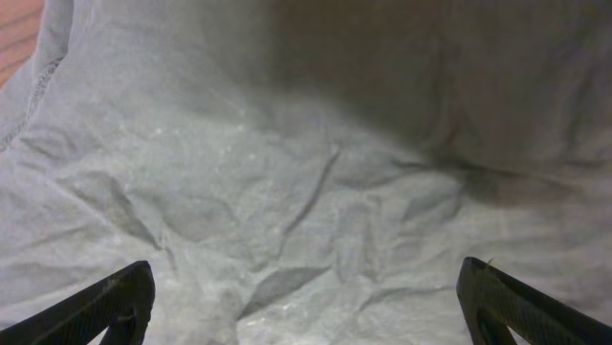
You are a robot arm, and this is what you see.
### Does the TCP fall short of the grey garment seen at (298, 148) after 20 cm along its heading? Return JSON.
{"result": false}

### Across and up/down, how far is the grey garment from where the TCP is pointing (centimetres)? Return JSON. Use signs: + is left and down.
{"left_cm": 0.3, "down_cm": -1.4}

